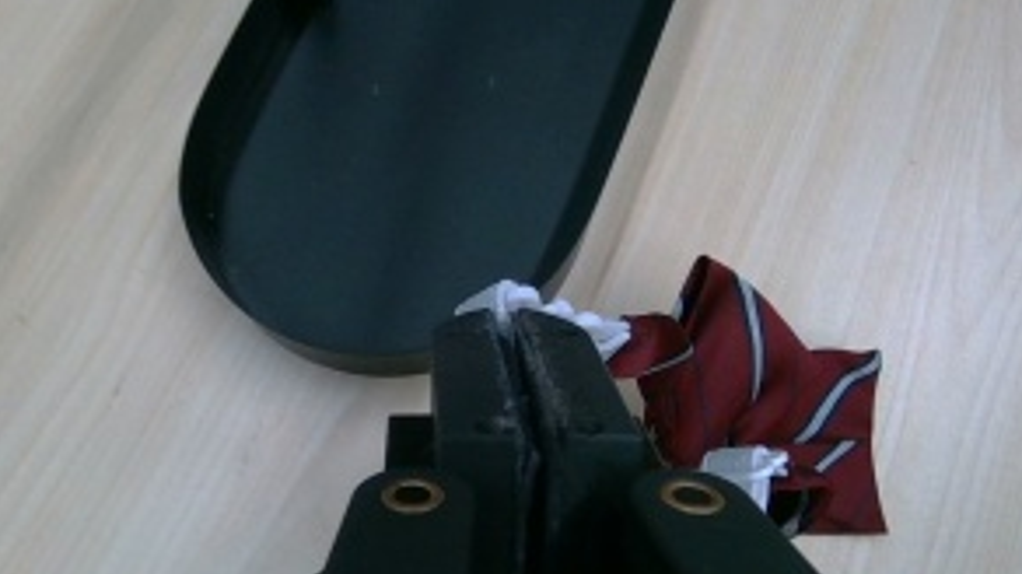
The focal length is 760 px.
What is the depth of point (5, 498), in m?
0.277
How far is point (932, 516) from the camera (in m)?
0.247
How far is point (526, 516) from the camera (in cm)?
8.5
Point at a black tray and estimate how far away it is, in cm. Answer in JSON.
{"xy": [407, 124], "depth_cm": 30.4}
